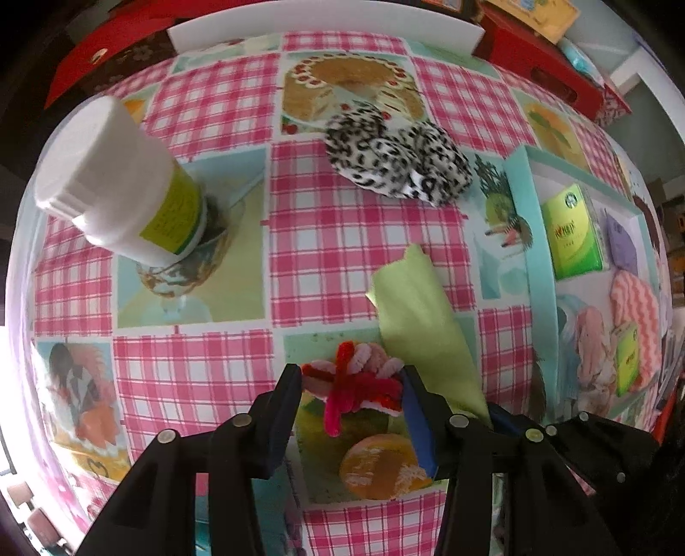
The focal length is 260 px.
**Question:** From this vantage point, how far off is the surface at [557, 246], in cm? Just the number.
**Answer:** 14.6

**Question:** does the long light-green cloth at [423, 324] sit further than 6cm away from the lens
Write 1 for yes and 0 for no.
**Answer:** 1

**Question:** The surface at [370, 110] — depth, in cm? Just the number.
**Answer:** 11.3

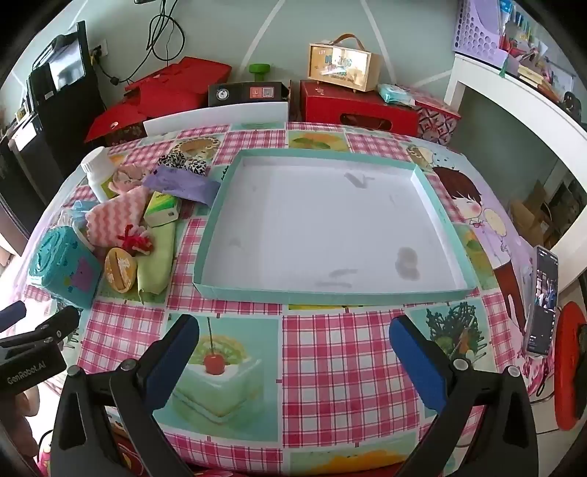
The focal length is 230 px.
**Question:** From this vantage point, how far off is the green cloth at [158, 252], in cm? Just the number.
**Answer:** 22.6

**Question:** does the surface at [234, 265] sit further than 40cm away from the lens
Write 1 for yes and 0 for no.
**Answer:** 0

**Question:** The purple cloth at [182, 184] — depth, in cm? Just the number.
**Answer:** 25.9

